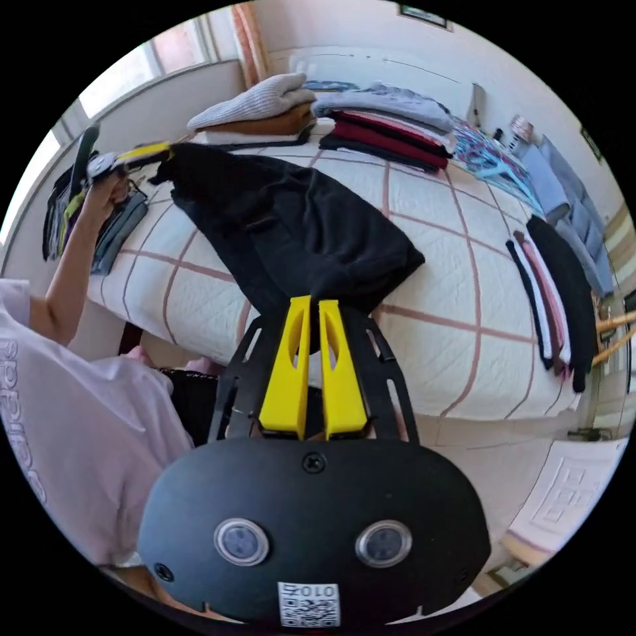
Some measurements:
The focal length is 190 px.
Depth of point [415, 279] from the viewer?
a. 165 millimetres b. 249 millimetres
b
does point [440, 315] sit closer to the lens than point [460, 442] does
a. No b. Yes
b
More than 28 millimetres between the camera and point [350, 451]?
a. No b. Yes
b
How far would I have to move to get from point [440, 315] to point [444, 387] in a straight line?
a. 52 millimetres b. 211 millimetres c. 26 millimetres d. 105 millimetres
d
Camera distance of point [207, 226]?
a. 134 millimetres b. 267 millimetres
b
